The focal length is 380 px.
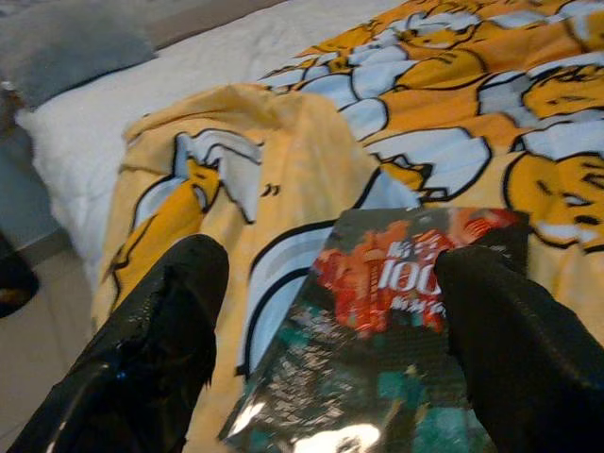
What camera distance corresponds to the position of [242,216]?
0.344 metres

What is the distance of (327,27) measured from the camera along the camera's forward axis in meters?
0.992

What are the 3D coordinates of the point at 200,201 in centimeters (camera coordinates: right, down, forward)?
(-9.3, -2.2, 35.7)

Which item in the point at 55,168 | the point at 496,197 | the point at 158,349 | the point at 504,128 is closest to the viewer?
the point at 158,349

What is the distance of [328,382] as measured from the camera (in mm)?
220

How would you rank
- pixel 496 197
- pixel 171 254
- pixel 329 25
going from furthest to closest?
pixel 329 25
pixel 496 197
pixel 171 254

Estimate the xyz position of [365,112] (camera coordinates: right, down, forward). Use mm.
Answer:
(81, -142, 490)

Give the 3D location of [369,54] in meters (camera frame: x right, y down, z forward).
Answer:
(0.117, -0.295, 0.666)

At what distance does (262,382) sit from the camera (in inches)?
9.13

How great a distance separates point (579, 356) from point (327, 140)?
310 millimetres

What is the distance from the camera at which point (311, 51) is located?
795mm

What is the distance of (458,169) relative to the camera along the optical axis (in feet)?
1.172

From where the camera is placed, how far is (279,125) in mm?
444

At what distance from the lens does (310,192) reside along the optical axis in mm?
336

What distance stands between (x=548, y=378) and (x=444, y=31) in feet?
2.416

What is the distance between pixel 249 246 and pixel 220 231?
3.0cm

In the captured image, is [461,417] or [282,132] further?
[282,132]

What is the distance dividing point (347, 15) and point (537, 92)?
75.1 cm

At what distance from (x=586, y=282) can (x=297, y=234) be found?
0.635ft

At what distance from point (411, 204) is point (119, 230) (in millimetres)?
285

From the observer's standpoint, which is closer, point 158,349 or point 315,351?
point 158,349

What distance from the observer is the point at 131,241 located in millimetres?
343

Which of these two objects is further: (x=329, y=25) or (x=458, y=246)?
(x=329, y=25)
